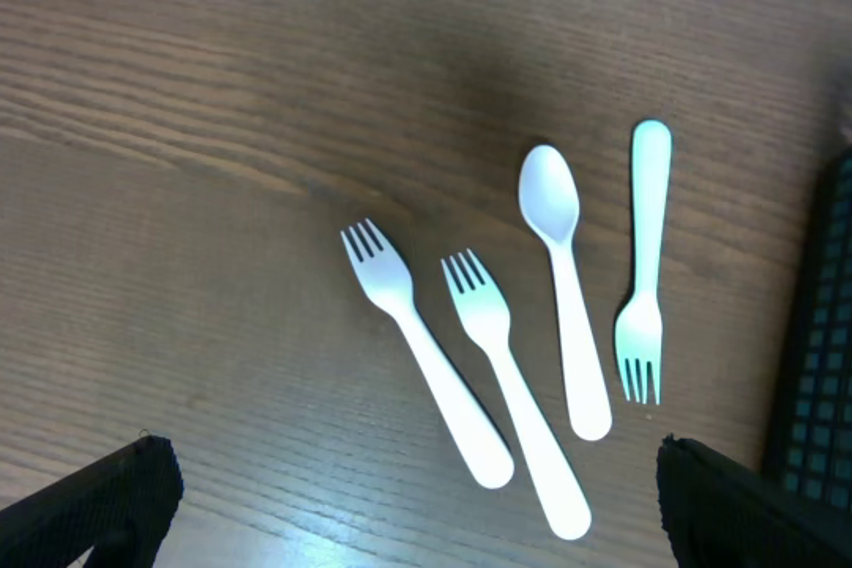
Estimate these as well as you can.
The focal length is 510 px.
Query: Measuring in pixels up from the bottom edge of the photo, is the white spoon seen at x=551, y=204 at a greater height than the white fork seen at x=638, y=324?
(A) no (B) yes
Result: (B) yes
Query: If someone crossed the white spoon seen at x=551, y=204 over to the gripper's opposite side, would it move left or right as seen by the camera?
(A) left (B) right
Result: (A) left
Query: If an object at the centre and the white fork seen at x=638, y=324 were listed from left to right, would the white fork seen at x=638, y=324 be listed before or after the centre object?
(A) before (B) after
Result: (B) after
